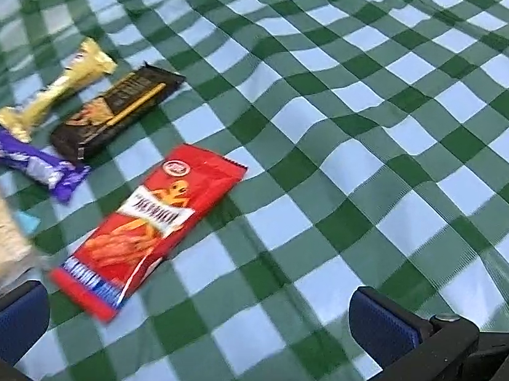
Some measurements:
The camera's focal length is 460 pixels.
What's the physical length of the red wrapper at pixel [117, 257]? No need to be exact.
That's around 14 cm.
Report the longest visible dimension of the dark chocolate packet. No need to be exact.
Somewhere around 11 cm.
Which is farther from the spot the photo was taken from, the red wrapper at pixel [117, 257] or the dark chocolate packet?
The dark chocolate packet is farther.
